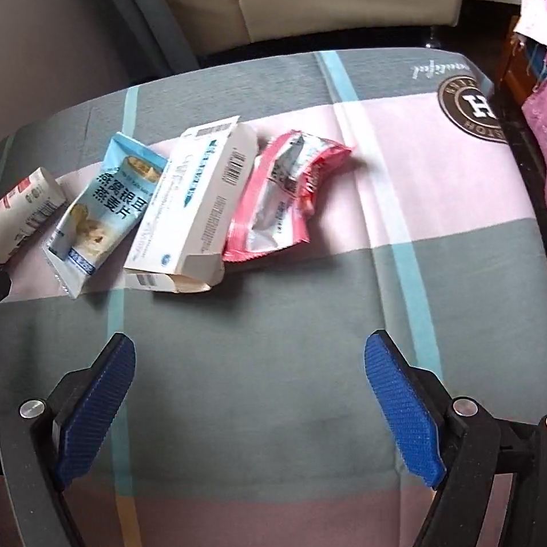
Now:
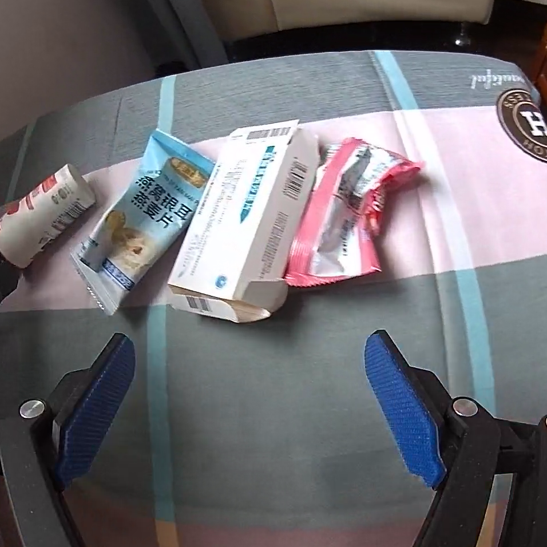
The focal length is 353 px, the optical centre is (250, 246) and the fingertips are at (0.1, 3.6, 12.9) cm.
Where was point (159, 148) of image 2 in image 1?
[119, 148]
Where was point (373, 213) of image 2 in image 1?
[308, 195]
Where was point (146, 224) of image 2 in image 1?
[106, 216]
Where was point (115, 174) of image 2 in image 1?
[83, 176]
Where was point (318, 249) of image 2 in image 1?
[253, 227]
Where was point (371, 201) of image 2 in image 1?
[304, 183]
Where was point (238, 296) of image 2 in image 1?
[178, 270]
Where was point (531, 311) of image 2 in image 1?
[475, 281]
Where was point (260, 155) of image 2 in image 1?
[204, 149]
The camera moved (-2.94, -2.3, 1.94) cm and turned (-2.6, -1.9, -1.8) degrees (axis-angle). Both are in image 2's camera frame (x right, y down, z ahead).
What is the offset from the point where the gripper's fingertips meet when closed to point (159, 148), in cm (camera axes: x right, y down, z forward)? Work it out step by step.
Same point in image 1: (119, 148)
Lens distortion: too large to triangulate
Depth by eye ≈ 24.7 cm
Right of the camera ≈ -6.7 cm
Down from the camera ≈ -7.2 cm
Offset = (right, down, depth) - fingertips = (-6.7, -7.2, 24.7) - (0.1, 3.6, 12.9) = (-6.8, -10.8, 11.8) cm
Is that point where the fingertips would close? no
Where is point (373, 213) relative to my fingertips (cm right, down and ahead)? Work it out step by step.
Same point in image 1: (308, 195)
Lens distortion: too large to triangulate
Depth by eye ≈ 20.8 cm
Right of the camera ≈ 7.6 cm
Down from the camera ≈ -2.0 cm
Offset = (right, down, depth) - fingertips = (7.6, -2.0, 20.8) - (0.1, 3.6, 12.9) = (7.5, -5.6, 7.9) cm
Is that point where the fingertips would close? no
